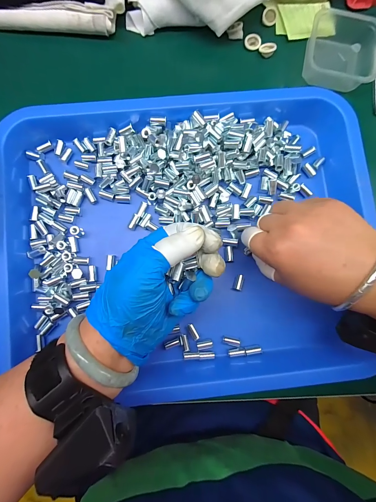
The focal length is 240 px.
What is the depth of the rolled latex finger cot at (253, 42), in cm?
29.4
